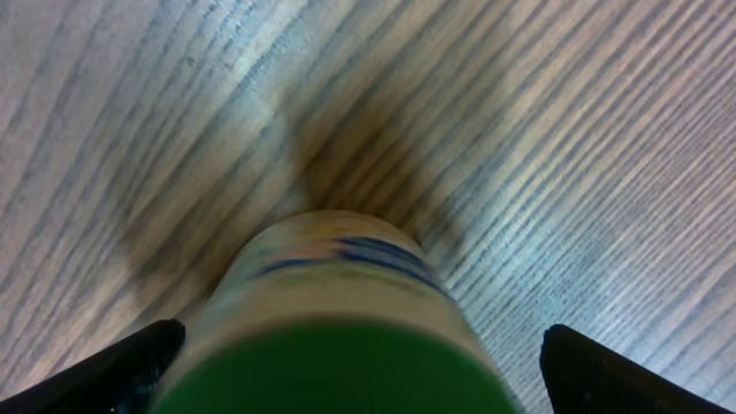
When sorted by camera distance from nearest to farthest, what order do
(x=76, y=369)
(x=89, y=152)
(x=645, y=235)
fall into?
(x=76, y=369), (x=89, y=152), (x=645, y=235)

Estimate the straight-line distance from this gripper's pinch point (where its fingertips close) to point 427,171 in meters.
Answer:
0.051

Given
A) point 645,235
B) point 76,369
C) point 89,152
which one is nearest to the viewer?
point 76,369

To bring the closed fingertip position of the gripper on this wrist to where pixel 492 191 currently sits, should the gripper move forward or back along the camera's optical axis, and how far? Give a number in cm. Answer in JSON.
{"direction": "forward", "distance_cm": 2.0}

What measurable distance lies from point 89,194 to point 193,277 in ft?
0.121

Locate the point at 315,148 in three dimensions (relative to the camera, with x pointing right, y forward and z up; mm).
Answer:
(-14, 107, 16)

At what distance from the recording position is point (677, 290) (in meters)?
0.131

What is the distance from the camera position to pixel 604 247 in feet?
0.405

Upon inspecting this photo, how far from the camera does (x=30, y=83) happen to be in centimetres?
9.6

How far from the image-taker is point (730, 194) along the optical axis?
12.2 cm

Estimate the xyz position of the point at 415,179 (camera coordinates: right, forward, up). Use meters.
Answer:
(0.015, 0.112, 0.008)

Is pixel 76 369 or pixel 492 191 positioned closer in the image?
pixel 76 369

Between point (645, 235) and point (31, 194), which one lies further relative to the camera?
point (645, 235)

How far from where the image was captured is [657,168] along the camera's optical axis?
11.7 cm

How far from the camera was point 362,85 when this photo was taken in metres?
0.103

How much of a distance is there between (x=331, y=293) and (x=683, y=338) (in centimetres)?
14.7

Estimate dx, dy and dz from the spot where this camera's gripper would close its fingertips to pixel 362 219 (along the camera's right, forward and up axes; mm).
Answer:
(0, 11, 31)

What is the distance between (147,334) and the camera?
8.2cm

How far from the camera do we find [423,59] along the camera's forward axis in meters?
0.103

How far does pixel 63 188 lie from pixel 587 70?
0.501 feet

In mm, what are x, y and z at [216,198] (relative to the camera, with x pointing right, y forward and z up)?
(-43, 108, 2)

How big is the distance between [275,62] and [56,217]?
7.7 centimetres

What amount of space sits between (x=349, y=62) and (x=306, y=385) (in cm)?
8.1

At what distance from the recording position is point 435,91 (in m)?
0.105

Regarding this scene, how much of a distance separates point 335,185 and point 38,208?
0.084 metres

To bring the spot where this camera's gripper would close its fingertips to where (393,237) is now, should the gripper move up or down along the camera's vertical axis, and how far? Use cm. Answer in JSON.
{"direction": "up", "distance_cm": 2.6}
